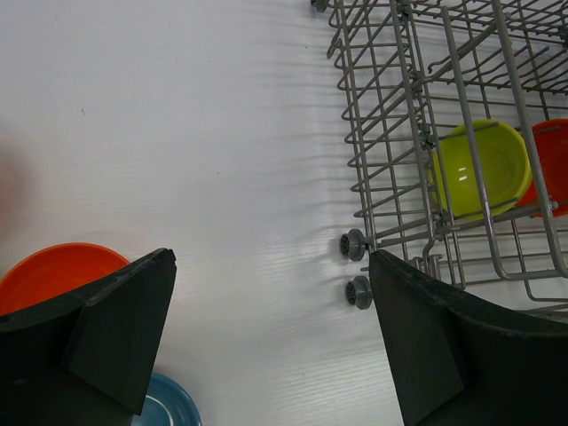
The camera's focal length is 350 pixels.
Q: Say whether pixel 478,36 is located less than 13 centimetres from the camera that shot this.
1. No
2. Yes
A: 1
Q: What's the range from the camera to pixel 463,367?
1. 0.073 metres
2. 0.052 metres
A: 1
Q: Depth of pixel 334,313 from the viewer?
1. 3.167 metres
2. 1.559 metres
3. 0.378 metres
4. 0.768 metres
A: 3
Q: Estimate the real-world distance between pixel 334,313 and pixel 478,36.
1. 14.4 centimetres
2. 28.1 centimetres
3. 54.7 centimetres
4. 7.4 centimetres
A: 2
